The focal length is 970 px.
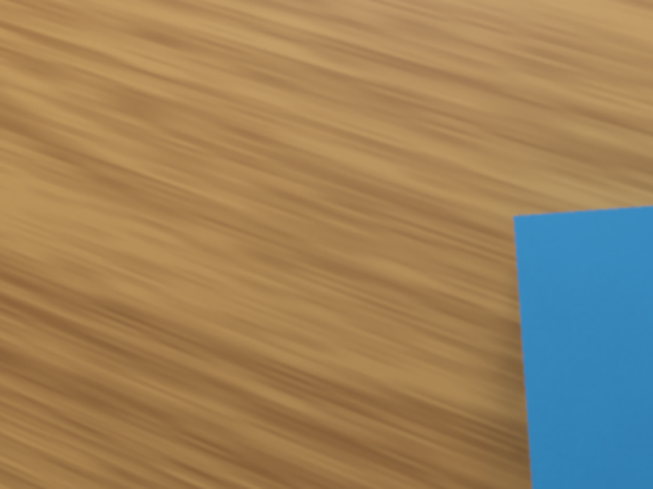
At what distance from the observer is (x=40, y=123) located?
0.229m

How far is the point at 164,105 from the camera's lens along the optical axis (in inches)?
8.76

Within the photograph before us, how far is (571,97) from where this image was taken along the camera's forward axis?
0.203 meters

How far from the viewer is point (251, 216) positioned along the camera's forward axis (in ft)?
0.708

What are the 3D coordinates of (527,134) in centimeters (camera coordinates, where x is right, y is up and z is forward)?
(4.2, 2.3, 20.4)

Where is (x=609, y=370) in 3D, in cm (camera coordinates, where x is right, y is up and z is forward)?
(4.3, -1.9, 15.0)

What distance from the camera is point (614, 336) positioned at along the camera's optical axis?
0.150 meters

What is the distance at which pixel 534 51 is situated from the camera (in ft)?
0.673

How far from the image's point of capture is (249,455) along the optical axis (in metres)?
0.212

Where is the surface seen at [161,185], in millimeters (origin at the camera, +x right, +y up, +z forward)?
(-38, 13, 221)

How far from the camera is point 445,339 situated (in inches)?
8.05

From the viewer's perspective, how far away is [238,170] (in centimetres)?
21.7
